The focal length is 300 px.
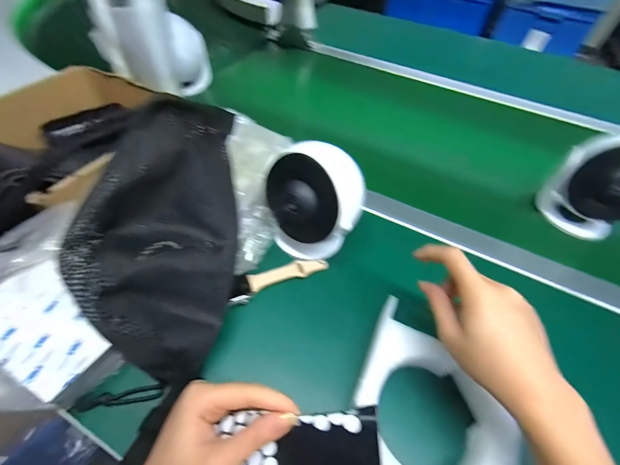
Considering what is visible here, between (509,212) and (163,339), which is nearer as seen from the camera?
(163,339)

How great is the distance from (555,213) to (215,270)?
17.88 inches

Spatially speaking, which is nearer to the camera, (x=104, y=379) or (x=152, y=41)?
(x=104, y=379)

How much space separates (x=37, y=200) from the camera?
0.28 metres

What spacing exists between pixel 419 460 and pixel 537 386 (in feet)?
0.49

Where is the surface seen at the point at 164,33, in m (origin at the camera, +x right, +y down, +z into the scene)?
(-0.200, -0.275, 0.414)

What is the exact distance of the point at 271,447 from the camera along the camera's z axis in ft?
0.66

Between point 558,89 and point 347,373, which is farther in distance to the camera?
point 558,89

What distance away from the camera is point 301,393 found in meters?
0.29

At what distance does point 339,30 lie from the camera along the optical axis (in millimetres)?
1096

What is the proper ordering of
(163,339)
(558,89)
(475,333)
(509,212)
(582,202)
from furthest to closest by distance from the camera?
(558,89)
(509,212)
(582,202)
(163,339)
(475,333)

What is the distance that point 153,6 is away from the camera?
1.260 ft

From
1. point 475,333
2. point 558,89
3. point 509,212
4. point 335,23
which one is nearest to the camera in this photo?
point 475,333

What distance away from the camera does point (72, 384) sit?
0.23 m

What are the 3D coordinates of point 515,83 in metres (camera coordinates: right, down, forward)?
(0.641, -0.464, 0.935)

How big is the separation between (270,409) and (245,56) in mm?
900

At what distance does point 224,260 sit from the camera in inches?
11.48

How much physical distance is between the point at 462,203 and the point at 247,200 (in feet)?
1.22

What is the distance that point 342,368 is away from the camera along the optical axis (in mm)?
294

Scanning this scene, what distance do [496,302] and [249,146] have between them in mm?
326

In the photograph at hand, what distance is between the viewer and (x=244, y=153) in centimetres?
38.6

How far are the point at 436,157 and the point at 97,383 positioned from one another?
0.57m

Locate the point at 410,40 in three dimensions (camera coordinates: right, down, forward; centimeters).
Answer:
(35.6, -68.0, 106.2)
